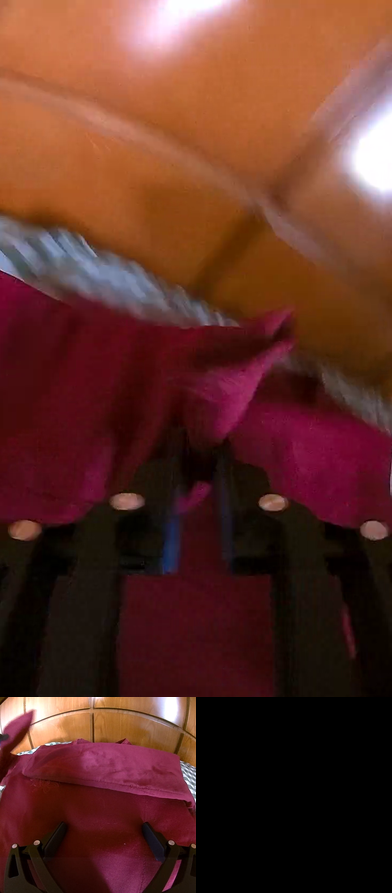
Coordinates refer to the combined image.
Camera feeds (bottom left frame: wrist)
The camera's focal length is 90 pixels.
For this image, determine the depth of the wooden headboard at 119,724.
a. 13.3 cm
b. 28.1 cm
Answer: b
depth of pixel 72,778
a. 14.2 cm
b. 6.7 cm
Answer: a
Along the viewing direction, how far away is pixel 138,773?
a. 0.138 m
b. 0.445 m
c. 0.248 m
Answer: a
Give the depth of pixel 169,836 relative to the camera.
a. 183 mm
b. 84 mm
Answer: b
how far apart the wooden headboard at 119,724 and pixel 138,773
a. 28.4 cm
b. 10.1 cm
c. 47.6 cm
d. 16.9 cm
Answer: a
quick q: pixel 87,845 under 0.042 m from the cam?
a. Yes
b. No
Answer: b
